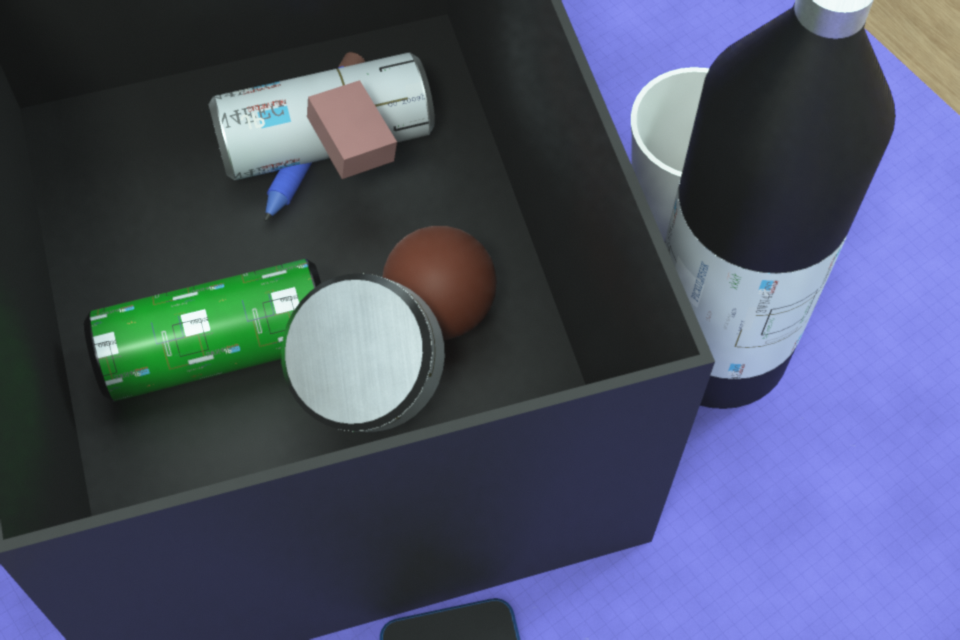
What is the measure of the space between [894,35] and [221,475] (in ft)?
5.027

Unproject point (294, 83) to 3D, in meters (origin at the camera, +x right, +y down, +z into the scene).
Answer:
(-0.114, -0.146, 0.863)

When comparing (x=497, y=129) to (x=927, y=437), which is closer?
(x=927, y=437)

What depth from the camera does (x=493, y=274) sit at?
31.72 inches

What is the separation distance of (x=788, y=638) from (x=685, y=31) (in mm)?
421

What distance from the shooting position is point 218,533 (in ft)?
1.932

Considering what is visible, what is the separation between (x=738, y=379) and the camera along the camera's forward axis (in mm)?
785

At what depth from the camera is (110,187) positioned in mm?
885

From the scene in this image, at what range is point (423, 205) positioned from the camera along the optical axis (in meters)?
0.881

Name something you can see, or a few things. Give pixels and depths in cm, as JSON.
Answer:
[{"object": "can", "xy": [284, 125], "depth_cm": 85.1}, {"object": "block", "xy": [351, 129], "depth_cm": 82.2}]

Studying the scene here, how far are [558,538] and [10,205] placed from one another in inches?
13.82

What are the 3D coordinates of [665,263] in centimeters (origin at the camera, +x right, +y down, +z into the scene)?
(8.1, -2.5, 60.9)

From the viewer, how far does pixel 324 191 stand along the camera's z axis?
885mm

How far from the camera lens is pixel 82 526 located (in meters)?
0.548

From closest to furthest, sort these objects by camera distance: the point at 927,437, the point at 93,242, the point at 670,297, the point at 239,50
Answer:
the point at 670,297 < the point at 927,437 < the point at 93,242 < the point at 239,50

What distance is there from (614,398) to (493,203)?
0.316 m

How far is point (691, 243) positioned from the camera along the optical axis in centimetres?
70.0

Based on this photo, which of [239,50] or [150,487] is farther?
[239,50]
